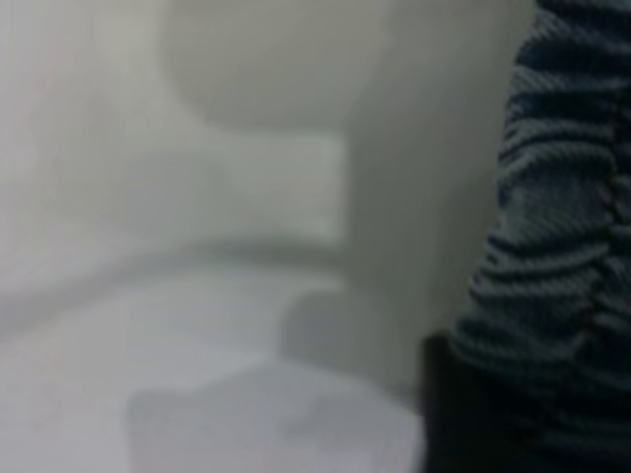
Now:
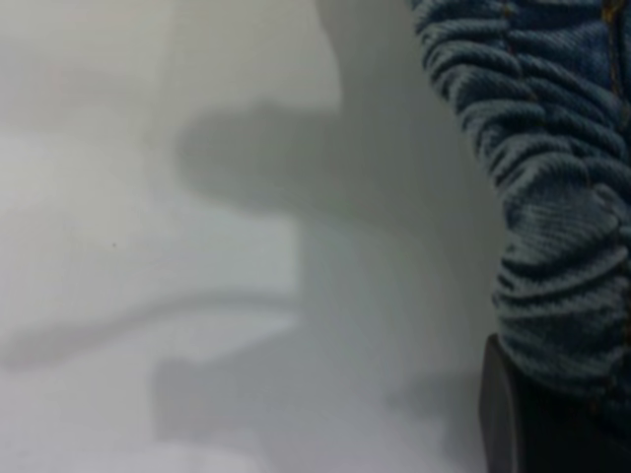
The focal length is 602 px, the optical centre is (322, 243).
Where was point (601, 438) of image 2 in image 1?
on the gripper
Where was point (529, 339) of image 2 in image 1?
on the gripper
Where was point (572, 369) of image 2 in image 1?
on the gripper
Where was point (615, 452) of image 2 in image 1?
on the gripper
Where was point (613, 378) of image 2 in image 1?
on the gripper
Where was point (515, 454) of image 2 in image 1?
on the gripper
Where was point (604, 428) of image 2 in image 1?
on the gripper
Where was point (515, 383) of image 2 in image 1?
on the gripper
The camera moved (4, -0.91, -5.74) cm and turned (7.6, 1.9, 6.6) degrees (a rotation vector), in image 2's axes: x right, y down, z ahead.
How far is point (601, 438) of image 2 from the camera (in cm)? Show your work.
Same point in image 1: it moves with the camera, so can't triangulate
Depth by eye ≈ 9.5 cm
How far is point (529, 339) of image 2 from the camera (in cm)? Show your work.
Same point in image 1: it moves with the camera, so can't triangulate
Depth by eye ≈ 10.5 cm
